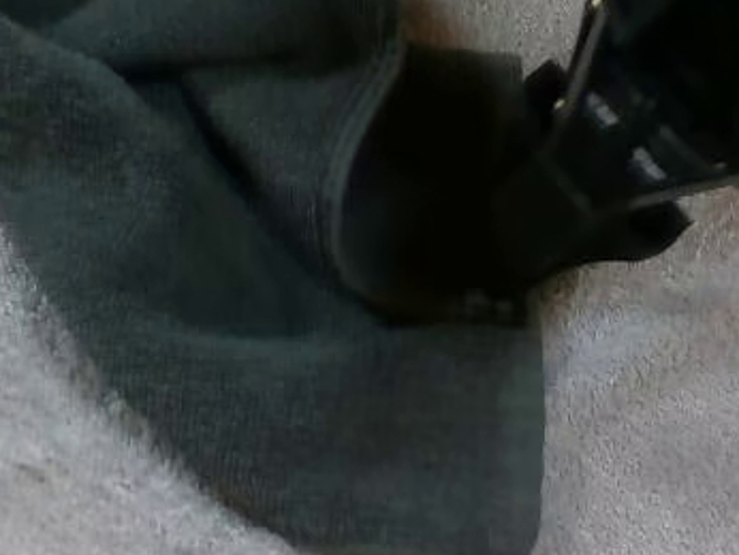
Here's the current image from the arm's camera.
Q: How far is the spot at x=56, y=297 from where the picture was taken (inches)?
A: 14.4
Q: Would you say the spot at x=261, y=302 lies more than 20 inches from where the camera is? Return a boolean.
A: False
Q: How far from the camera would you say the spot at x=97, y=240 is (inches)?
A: 14.4
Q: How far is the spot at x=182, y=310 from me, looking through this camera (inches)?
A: 14.4
